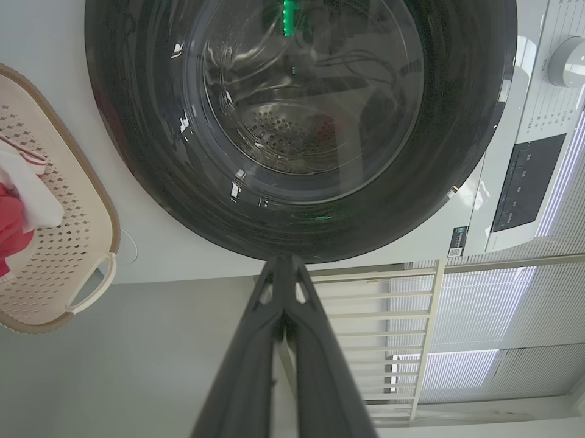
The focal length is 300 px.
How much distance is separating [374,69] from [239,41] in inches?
6.89

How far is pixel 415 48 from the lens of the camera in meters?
0.35

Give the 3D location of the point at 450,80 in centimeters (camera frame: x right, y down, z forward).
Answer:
(17.8, -15.6, 33.7)

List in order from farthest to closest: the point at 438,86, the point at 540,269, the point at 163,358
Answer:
the point at 540,269 > the point at 163,358 > the point at 438,86

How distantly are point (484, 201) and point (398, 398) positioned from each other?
2896 millimetres

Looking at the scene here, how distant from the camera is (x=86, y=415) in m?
0.52

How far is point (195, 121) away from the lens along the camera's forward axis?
422 mm

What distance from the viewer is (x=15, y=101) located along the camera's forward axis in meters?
0.37

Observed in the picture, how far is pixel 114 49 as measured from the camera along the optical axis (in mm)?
330

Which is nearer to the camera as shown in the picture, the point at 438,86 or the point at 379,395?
the point at 438,86

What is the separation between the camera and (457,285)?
1.76 meters

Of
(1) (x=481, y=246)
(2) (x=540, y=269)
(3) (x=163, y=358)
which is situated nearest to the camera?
(1) (x=481, y=246)

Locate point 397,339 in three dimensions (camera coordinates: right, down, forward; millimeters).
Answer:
(779, 897, 2142)

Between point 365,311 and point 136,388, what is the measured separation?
63.22 inches

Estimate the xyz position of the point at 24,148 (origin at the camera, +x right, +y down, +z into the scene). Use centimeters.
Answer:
(-37.1, -9.9, 40.5)

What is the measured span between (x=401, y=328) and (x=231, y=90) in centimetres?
208.2

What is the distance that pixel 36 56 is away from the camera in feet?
1.19

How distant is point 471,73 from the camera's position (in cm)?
32.3

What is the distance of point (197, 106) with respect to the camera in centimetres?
41.7

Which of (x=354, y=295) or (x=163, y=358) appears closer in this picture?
(x=163, y=358)

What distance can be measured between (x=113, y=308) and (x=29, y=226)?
29.7 cm

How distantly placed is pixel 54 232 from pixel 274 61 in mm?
435

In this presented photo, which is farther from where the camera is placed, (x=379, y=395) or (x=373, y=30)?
(x=379, y=395)
